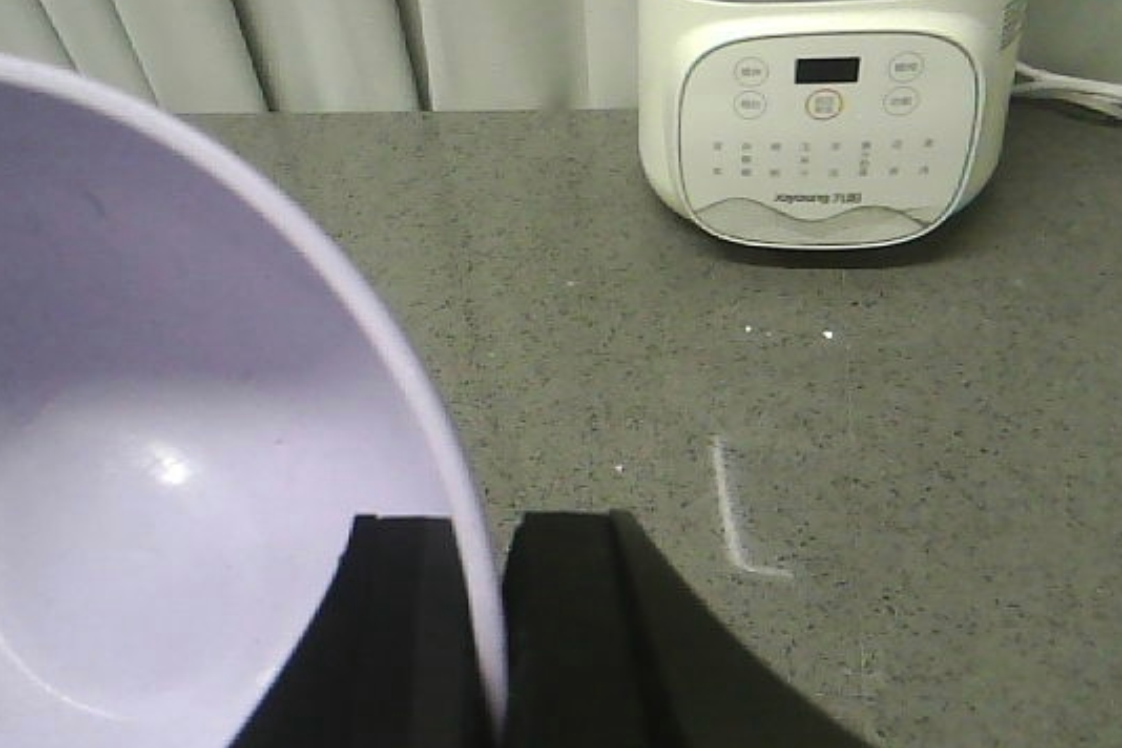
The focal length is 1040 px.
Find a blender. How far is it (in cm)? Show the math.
Pixel: (830, 11)
Edge pixels: (639, 45), (1015, 45)
Size in the image = 1015 - 639 = 376 px
Actual size ~ 18.7 cm
Distance = focal length * actual size / size in the image = 1040 * 18.7 / 376 = 51.7 cm
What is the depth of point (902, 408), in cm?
51.8
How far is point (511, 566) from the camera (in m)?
0.101
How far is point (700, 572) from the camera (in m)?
0.465
